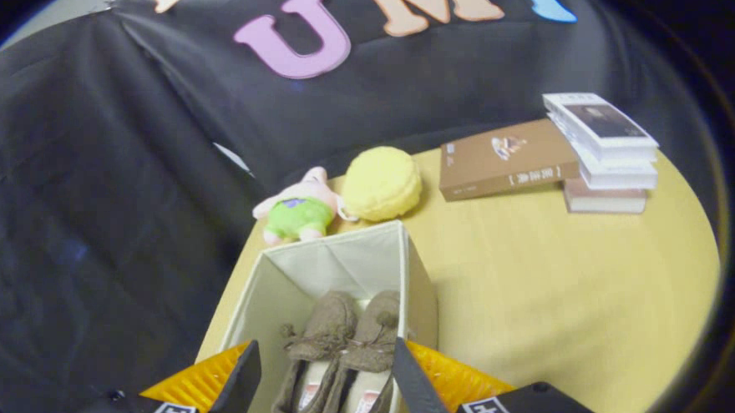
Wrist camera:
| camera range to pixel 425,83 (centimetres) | 70.8 |
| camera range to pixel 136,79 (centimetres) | 54.6 |
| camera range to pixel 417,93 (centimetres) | 73.5 |
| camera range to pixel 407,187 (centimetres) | 49.7 |
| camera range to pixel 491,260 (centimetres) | 39.5 |
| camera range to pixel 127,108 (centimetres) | 52.4 |
